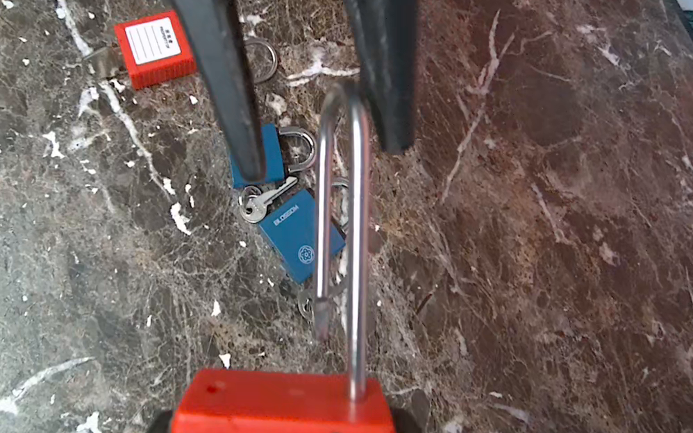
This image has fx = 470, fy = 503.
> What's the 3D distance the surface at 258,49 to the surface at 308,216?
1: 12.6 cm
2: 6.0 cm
1: 12.6 cm
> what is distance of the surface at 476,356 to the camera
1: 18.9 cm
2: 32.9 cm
2: 32.9 cm
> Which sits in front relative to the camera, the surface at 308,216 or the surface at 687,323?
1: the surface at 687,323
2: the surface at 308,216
2: the surface at 308,216
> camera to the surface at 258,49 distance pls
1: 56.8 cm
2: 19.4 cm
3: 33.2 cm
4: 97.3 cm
3: 33.2 cm
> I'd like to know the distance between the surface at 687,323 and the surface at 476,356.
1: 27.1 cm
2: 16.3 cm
2: 16.3 cm
